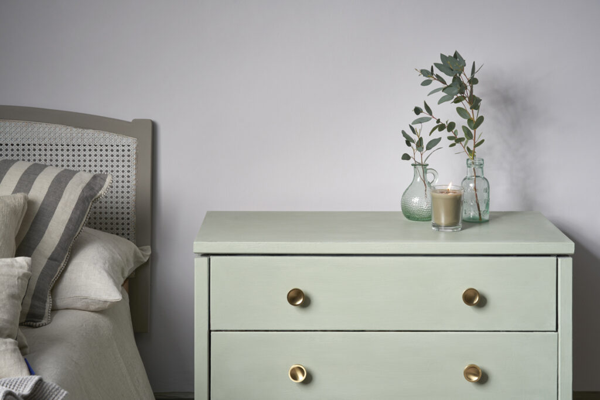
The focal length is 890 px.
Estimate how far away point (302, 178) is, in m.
2.232
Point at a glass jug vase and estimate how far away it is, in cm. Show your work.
Position in the image: (419, 194)
Edges: (413, 220), (425, 164)
Apparent size = √((425 − 413)² + (220 − 164)²) = 57 px
Actual size ≈ 13.0 cm
Distance = focal length × actual size ÷ apparent size = 890 × 13.0 ÷ 57 = 203.0 cm
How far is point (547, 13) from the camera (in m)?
2.165
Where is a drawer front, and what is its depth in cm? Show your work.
Position in the image: (382, 292)
Edges: (212, 292), (555, 294)
Apparent size = √((555 − 212)² + (294 − 292)²) = 343 px
Actual size ≈ 70.7 cm
Distance = focal length × actual size ÷ apparent size = 890 × 70.7 ÷ 343 = 183.4 cm
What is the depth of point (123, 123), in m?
2.192
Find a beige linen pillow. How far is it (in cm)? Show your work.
Position in the image: (97, 271)
Edges: (53, 308), (128, 241)
Apparent size = √((128 − 53)² + (308 − 241)²) = 101 px
Actual size ≈ 21.5 cm
Distance = focal length × actual size ÷ apparent size = 890 × 21.5 ÷ 101 = 189.5 cm
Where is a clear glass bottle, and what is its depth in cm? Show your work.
Position in the image: (476, 193)
Edges: (474, 158), (476, 222)
Apparent size = √((476 − 474)² + (222 − 158)²) = 64 px
Actual size ≈ 14.4 cm
Distance = focal length × actual size ÷ apparent size = 890 × 14.4 ÷ 64 = 200.2 cm
